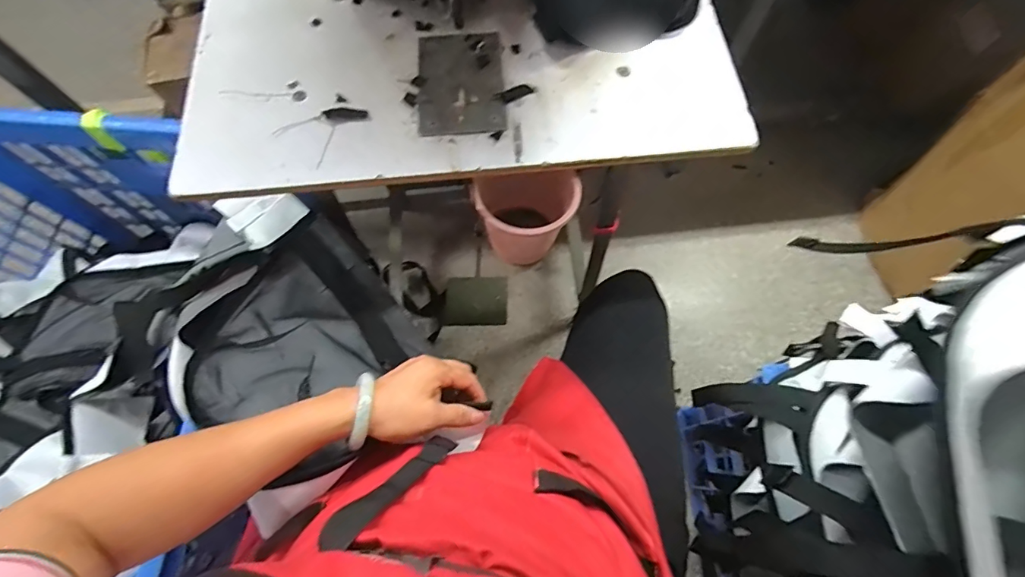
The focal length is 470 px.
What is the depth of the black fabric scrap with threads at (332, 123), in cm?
50.6
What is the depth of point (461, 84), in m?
0.514
